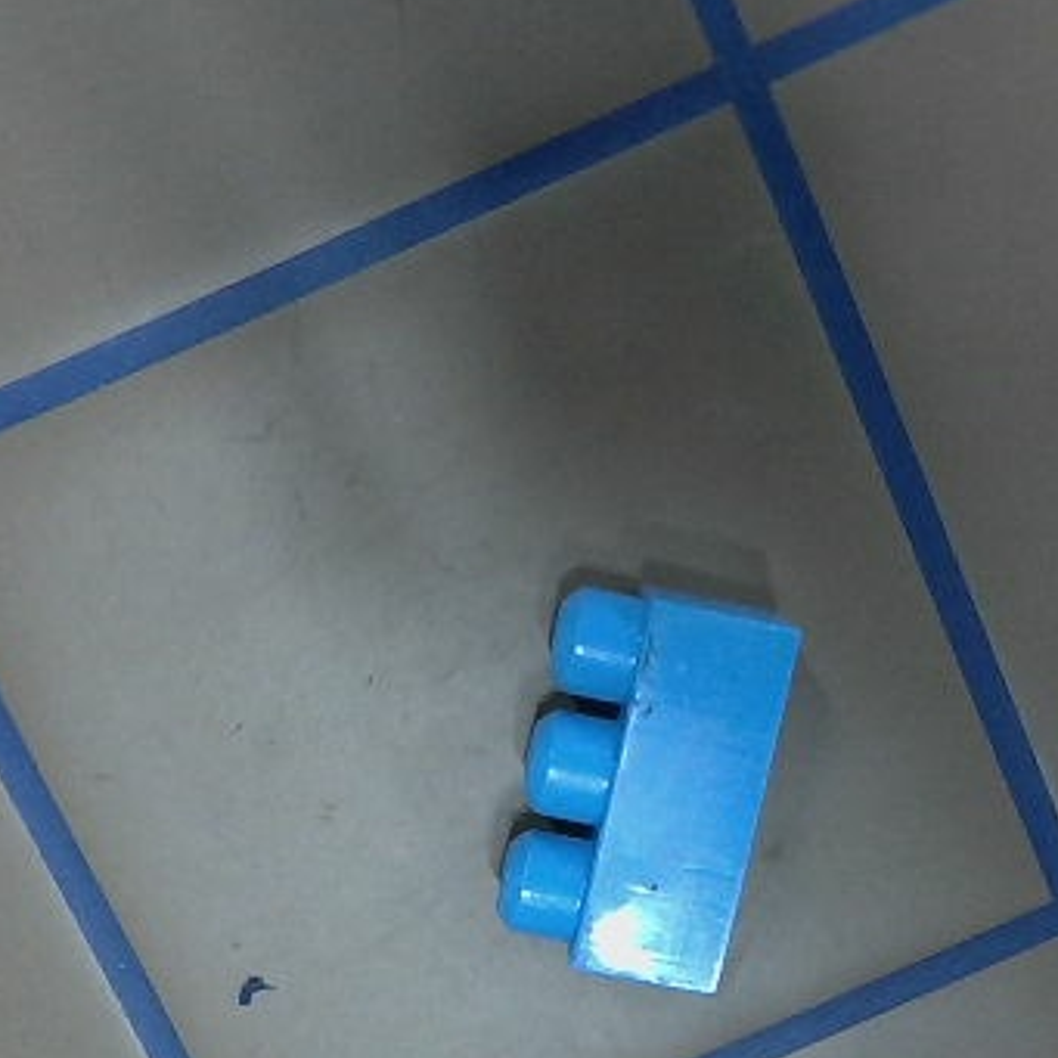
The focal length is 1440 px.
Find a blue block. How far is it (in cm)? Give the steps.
Pixel: (662, 777)
Edge pixels: (606, 971), (685, 598)
Span in pixels = √((685 - 606)² + (971 - 598)²) = 381 px
True span ≈ 9.4 cm
Depth = focal length × true span / span in pixels = 1440 × 9.4 / 381 = 35.5 cm
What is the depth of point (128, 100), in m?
0.349
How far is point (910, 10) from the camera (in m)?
0.357
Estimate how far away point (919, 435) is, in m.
0.373
